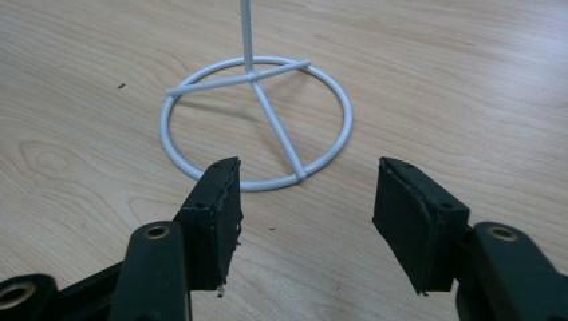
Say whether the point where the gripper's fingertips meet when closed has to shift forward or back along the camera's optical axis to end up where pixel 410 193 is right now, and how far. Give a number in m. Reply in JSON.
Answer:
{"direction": "back", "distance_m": 0.032}

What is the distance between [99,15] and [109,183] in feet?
0.77

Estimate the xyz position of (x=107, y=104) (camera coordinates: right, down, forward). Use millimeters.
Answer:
(-132, -42, 218)

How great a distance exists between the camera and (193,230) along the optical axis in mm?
71

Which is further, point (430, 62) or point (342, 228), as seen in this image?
point (430, 62)

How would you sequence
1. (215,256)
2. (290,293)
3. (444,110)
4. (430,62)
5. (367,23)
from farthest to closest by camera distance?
1. (367,23)
2. (430,62)
3. (444,110)
4. (290,293)
5. (215,256)

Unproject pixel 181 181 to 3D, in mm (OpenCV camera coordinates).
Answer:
(-61, 13, 175)

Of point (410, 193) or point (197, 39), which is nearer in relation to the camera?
point (410, 193)

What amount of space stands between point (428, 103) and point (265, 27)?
17.2 centimetres

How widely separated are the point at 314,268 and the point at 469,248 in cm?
8.8

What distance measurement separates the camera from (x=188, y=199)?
74 millimetres

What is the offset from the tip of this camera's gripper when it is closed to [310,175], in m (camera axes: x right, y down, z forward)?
(0.007, 0.003, 0.065)

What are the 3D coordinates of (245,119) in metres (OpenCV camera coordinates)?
(-0.027, -0.029, 0.208)

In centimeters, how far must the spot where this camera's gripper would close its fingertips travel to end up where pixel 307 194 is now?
5.9

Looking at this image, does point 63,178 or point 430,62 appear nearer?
point 63,178

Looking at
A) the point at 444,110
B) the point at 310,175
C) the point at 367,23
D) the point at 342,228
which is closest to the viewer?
the point at 342,228

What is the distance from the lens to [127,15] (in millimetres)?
309

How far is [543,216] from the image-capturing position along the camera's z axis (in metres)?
0.16

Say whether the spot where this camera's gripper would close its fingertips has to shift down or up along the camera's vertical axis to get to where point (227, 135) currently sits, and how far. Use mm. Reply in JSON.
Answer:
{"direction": "up", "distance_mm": 23}

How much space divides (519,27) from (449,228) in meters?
0.34

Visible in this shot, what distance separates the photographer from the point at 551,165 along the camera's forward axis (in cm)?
18.3

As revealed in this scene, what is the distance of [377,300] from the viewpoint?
13.4cm

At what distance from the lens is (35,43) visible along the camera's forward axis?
27.3cm

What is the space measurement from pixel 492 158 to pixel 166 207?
0.667ft

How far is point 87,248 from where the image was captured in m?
0.15

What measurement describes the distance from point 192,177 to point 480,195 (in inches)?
6.70

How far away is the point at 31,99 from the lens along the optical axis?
222mm
